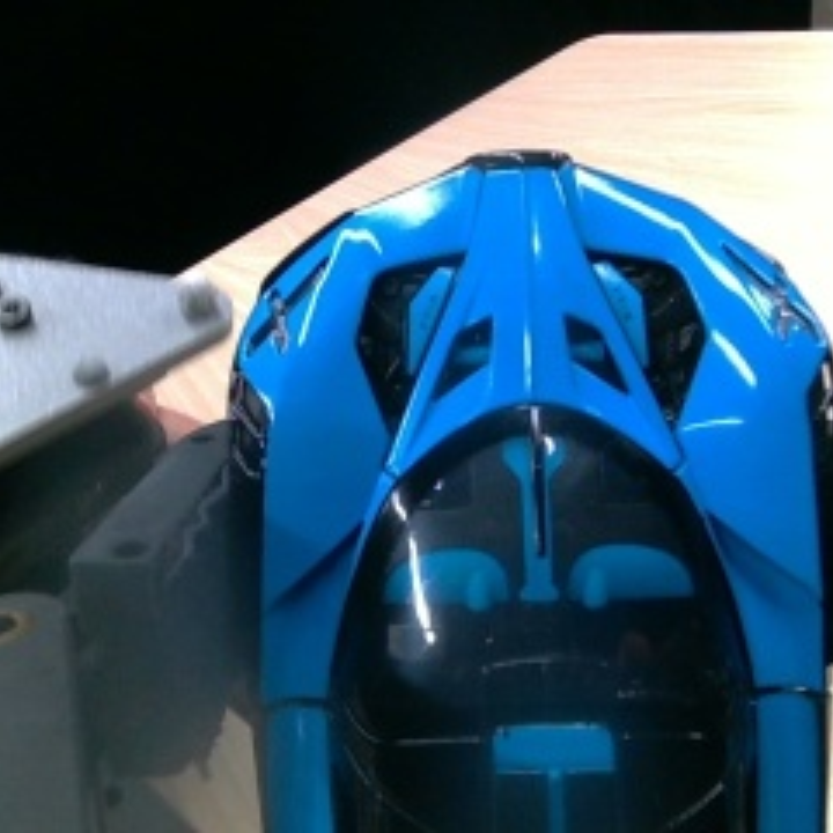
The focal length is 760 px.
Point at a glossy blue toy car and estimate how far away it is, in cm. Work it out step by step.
Location: (539, 400)
Opposite edges: (255, 492), (824, 492)
Size in pixels = 824 - 255 = 569 px
Physical size ≈ 5.6 cm
Depth = focal length × physical size / size in pixels = 760 × 5.6 / 569 = 7.5 cm
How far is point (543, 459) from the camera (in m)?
0.070
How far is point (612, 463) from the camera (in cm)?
7.1
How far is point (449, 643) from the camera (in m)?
0.070
